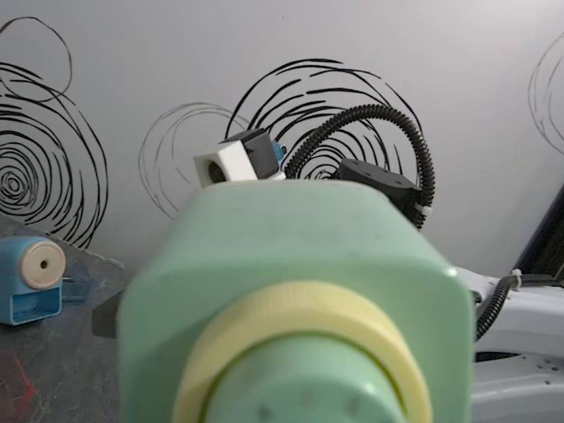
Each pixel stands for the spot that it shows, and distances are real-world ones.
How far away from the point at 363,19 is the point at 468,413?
2.095 ft

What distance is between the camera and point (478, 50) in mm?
633

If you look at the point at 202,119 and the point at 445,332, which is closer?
the point at 445,332

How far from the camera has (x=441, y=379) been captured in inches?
2.69

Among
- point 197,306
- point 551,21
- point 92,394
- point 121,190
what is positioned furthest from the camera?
point 121,190

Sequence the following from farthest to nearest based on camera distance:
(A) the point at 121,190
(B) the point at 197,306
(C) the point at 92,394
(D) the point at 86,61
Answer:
(A) the point at 121,190, (D) the point at 86,61, (C) the point at 92,394, (B) the point at 197,306

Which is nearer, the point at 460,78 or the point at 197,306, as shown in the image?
the point at 197,306

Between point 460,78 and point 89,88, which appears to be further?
point 89,88

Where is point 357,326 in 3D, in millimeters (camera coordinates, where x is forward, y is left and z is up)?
(62, -10, -14)

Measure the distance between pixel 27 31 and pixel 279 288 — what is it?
2.514 feet

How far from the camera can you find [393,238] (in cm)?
7.3

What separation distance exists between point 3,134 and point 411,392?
2.659ft

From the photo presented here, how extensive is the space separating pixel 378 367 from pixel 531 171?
2.341 feet

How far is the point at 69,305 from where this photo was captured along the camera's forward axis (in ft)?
1.914

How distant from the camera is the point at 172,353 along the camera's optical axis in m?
0.067

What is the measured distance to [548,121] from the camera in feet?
2.140

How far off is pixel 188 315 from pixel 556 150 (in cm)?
73.7

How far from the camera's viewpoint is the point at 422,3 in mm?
623

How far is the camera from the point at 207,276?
65 mm

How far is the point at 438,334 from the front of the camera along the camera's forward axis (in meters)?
0.068

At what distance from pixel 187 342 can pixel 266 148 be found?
238 millimetres

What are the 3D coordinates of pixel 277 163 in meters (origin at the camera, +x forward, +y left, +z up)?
(0.303, 0.003, 0.030)

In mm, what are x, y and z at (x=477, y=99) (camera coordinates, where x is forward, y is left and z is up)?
(651, -287, 154)
